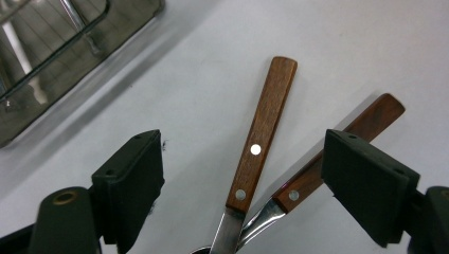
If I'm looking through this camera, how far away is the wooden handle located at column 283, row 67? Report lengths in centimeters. approx. 14.2 centimeters
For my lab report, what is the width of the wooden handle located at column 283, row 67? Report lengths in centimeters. approx. 1.4 centimeters
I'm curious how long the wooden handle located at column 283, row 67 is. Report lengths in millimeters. approx. 96 millimeters
